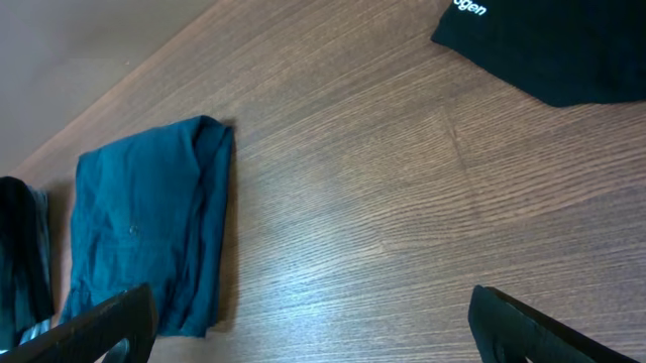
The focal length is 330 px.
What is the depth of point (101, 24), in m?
0.428
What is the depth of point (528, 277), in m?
0.208
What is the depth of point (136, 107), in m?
0.480
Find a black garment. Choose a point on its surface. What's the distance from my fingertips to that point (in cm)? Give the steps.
Where the fingertips would meet: at (319, 300), depth: about 9.5 cm
Black garment: at (25, 297), depth: about 46.1 cm
Forward = object depth - fingertip depth = 46.1 - 9.5 = 36.6 cm
Right of the fingertips: about -41.7 cm
Down from the fingertips: about 13.2 cm
Distance = sqrt(forward^2 + right^2 + down^2) = sqrt(36.6^2 + (-41.7)^2 + 13.2^2) = 57.0 cm
